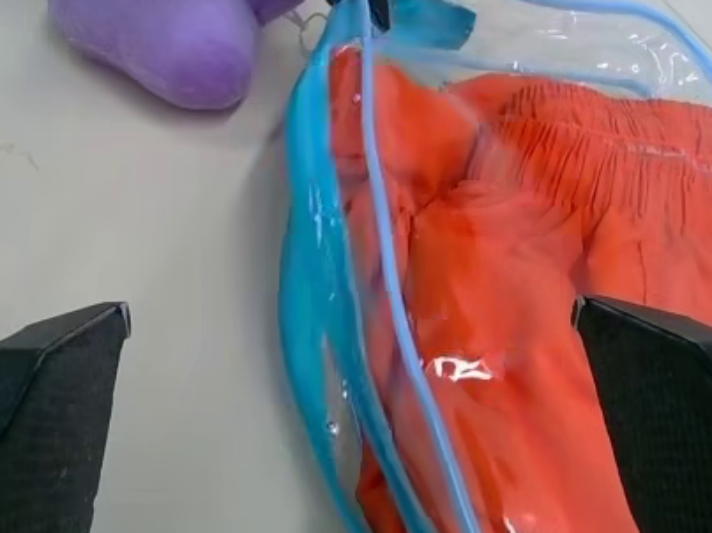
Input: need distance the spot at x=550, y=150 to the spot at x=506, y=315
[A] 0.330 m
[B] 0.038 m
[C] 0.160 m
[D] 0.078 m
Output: [D]
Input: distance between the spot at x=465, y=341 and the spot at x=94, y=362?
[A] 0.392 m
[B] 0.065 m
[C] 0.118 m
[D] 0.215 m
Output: [C]
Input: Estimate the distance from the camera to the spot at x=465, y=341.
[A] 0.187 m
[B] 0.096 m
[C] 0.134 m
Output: [A]
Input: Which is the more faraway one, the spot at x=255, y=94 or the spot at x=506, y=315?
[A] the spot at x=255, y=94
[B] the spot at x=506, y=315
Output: [A]
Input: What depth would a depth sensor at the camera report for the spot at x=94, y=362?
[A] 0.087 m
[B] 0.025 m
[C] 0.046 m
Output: [A]
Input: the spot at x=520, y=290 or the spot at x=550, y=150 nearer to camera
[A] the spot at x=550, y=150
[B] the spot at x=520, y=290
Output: [B]
